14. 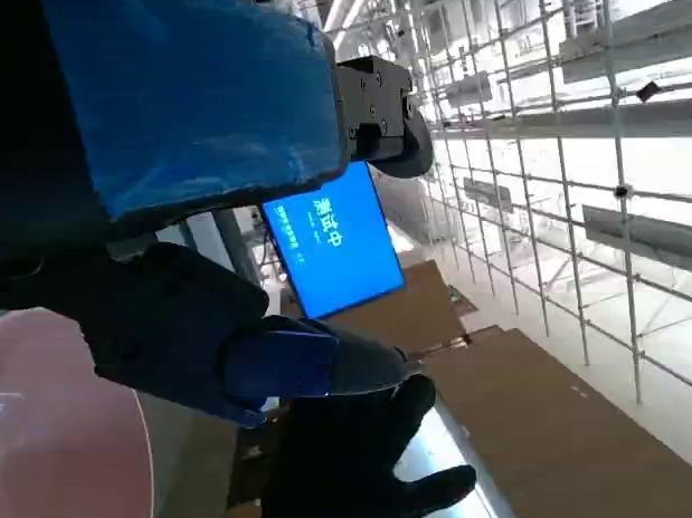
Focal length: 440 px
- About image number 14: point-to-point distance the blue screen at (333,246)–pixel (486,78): 3.4 metres.
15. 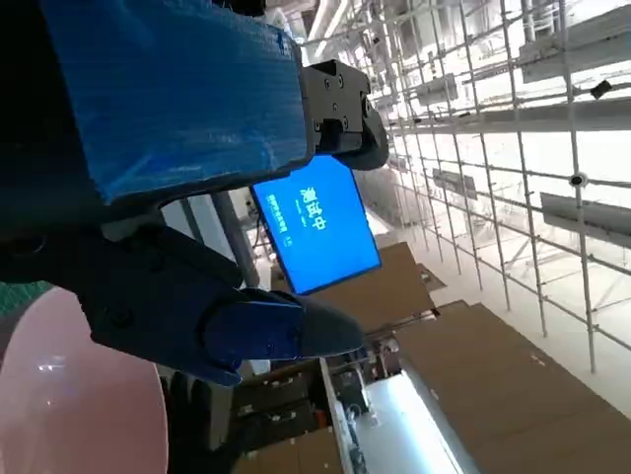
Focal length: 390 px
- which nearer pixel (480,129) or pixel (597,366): Pixel (597,366).
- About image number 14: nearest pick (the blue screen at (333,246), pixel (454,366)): The blue screen at (333,246).
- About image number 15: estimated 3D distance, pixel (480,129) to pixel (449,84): 0.7 metres.
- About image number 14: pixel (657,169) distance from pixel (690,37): 0.7 metres.
